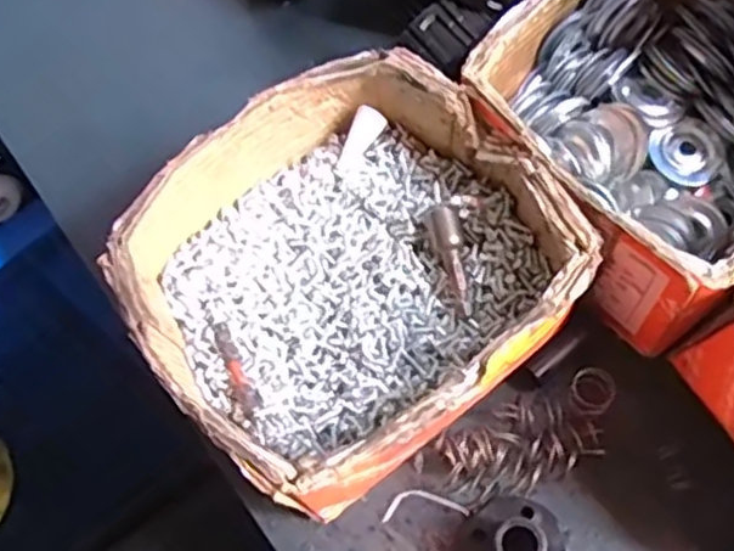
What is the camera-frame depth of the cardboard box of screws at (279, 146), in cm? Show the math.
Edges: (200, 431), (528, 155)
Actual span parallel to the image plane ~ 18.4 cm
Span in pixels = sqrt((528 - 200)**2 + (431 - 155)**2) = 429 px
Focal length ~ 790 px
Depth = focal length * actual span / span in pixels = 790 * 18.4 / 429 = 33.9 cm
